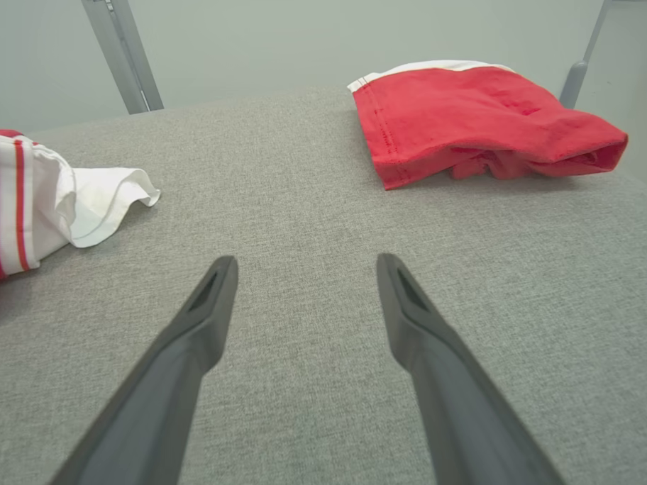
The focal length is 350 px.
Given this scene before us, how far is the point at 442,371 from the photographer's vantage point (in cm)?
7.4

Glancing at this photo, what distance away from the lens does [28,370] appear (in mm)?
160

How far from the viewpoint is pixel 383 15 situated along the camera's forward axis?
652 millimetres

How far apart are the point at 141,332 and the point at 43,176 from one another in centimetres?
10.9

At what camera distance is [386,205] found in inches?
9.34

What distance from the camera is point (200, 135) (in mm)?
317

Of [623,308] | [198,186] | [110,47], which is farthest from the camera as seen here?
[110,47]

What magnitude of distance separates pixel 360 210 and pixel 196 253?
0.356ft

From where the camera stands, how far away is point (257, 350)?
0.168 m

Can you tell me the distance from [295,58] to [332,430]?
2.235ft

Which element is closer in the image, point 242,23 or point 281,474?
point 281,474

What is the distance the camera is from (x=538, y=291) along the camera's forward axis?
192mm

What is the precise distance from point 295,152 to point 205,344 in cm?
22.9

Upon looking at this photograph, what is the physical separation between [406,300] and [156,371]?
0.061 metres

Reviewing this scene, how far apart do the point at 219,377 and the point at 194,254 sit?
8.0 centimetres

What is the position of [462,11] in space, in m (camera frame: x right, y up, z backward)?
(0.270, 0.449, -0.681)

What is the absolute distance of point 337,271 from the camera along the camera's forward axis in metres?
0.199

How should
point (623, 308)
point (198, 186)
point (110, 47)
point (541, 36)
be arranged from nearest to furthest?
point (623, 308), point (198, 186), point (110, 47), point (541, 36)

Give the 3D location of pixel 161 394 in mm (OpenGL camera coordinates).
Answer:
(-31, -30, -65)

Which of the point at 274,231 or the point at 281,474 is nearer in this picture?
the point at 281,474

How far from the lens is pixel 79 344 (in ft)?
0.558

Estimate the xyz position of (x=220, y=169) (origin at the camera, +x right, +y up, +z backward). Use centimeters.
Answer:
(-8.2, 5.9, -27.2)

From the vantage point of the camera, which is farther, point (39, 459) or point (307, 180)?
point (307, 180)
